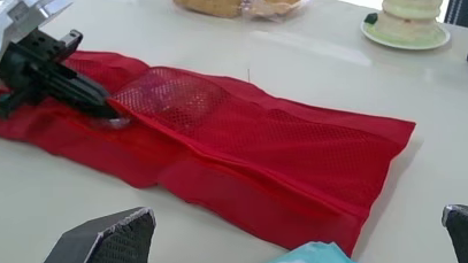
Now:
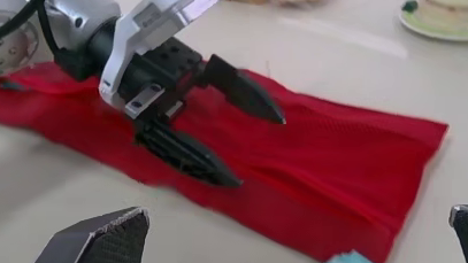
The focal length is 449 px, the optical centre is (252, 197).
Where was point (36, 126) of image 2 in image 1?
[28, 138]
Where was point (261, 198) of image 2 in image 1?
[237, 194]
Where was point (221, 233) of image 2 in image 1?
[202, 226]
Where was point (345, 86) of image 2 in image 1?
[312, 94]
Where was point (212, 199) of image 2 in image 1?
[193, 197]
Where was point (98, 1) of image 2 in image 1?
moved
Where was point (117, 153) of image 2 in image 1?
[106, 159]
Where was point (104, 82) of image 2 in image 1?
moved
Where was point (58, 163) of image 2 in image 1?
[51, 169]
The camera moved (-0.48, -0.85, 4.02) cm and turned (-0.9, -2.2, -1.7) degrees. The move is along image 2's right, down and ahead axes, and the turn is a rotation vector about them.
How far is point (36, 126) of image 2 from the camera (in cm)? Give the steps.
Same point in image 1: (28, 138)
Lens distortion: small
With the camera's turn undone = (28, 138) rotated by (0.9, 2.2, 1.7) degrees = (51, 126)
Parallax in x = 51 - 36 = 15 px
Pixels from centre = 51 - 252 = -201 px
Depth = (focal length × move right - pixels from centre × move ahead) / parallax = (449 × (-0.48) - (-201) × 4.02) / 15 = (-215.52 - (-808.02)) / 15 = 592.5 / 15 = 39.5 cm
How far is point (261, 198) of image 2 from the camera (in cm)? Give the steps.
Same point in image 1: (237, 194)
Lens distortion: small
With the camera's turn undone = (237, 194) rotated by (0.9, 2.2, 1.7) degrees = (254, 187)
Parallax in y = 187 - 198 = -11 px
Pixels from centre = 187 - 197 = -10 px
Depth = (focal length × move down - pixels from centre × move ahead) / parallax = (449 × (-0.85) - (-10) × 4.02) / (-11) = (-381.65 - (-40.2)) / (-11) = -341.45 / (-11) = 31.0 cm
